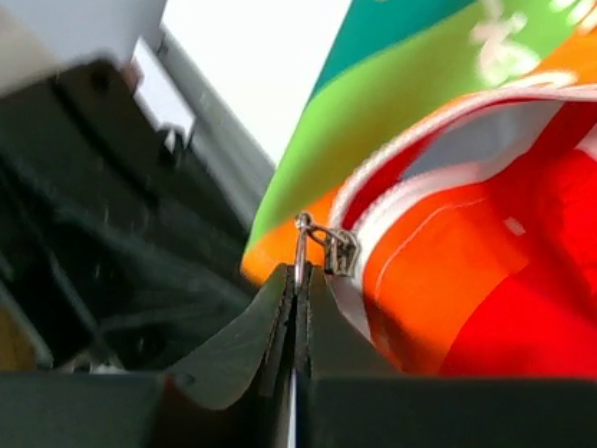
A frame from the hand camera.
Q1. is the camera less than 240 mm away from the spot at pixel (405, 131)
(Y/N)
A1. Y

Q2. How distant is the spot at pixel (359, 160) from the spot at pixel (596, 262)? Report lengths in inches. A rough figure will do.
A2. ~4 in

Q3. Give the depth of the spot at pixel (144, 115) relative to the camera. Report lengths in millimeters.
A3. ~183 mm

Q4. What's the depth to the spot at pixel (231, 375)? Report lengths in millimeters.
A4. ~79 mm

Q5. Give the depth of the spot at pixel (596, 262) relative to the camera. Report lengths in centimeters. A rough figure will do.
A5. ~19 cm

